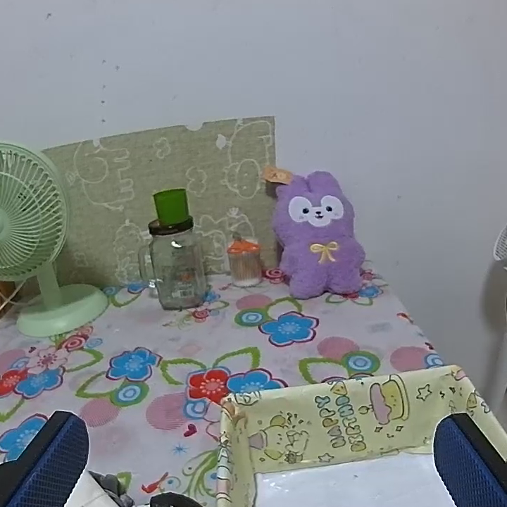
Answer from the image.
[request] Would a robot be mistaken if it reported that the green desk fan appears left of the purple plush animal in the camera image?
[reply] No
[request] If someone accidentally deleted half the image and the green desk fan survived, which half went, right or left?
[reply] Right
